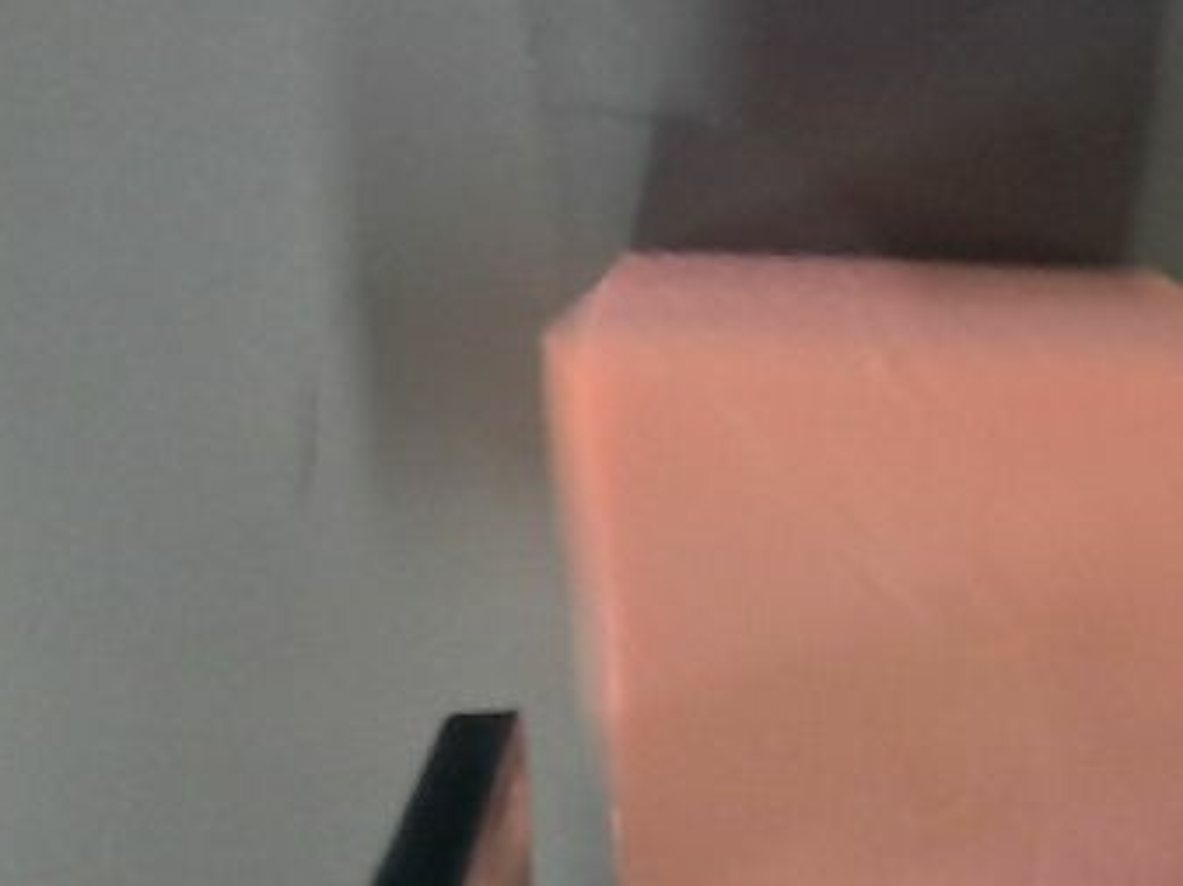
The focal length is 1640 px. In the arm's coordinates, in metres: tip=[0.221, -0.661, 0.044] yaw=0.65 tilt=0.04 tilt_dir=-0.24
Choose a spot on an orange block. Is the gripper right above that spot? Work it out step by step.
Orange block: at (918, 716)
Going straight down, the gripper lands at: (888, 774)
Error right in the picture ≈ 0.001 m
Error up in the picture ≈ 0.016 m
Picture right, in the arm's axes = (cos(yaw), sin(yaw)) = (cos(0.65), sin(0.65)) = (0.796, 0.605)
Picture up, in the arm's axes = (-sin(yaw), cos(yaw)) = (-0.605, 0.796)
Move = error right × picture right + error up × picture up = 0.001 × (0.796, 0.605) + 0.016 × (-0.605, 0.796) = (-0.009, 0.013) m
Goal = tip + move = (0.221, -0.661) + (-0.009, 0.013) = (0.212, -0.648) m
Distance to move = √((-0.009)² + 0.013²) = 0.016 m
Lined up (within 0.02 m)? 0.016 < 0.02, so yes
